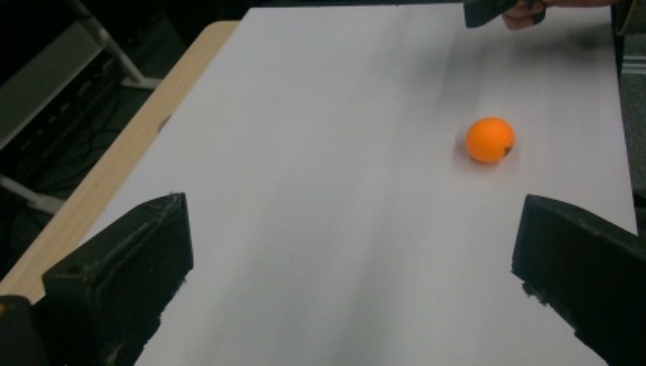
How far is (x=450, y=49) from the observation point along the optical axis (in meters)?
0.399

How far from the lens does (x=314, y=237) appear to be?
301 mm

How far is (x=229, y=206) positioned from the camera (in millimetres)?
340

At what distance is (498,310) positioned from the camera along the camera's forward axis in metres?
0.238

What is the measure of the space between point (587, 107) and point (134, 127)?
1.819 feet

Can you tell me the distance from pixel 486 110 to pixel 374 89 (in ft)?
0.409

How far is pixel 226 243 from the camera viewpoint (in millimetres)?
317

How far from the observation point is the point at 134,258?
6.1 centimetres

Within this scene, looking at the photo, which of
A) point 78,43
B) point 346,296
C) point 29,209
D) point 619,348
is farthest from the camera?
point 78,43

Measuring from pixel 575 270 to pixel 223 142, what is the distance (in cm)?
37.3

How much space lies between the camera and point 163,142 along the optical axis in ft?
1.368

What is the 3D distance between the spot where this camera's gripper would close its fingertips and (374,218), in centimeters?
19.1

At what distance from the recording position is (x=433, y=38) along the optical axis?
0.416 meters

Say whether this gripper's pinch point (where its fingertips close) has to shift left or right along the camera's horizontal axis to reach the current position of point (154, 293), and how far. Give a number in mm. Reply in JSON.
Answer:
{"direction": "left", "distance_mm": 45}

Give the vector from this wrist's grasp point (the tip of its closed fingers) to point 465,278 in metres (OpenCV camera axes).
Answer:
(0.101, 0.068, 0.142)

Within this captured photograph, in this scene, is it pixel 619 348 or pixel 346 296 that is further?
pixel 346 296

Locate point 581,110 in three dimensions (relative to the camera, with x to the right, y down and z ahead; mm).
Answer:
(250, -69, 315)

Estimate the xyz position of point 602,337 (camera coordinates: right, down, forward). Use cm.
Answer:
(5.7, 3.1, 6.6)

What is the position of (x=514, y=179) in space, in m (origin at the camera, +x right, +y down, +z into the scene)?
(0.171, -0.003, 0.291)

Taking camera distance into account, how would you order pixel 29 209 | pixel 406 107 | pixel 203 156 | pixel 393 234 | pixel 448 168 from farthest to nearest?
pixel 29 209 > pixel 203 156 > pixel 406 107 > pixel 448 168 > pixel 393 234

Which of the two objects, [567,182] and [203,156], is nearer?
[567,182]

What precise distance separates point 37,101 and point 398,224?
5.799 feet

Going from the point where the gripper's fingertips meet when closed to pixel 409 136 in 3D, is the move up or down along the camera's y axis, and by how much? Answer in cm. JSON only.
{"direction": "up", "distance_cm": 5.4}

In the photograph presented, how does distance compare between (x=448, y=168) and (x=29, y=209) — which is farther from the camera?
(x=29, y=209)

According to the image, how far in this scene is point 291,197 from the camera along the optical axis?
0.330 metres

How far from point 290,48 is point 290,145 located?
18.3 centimetres
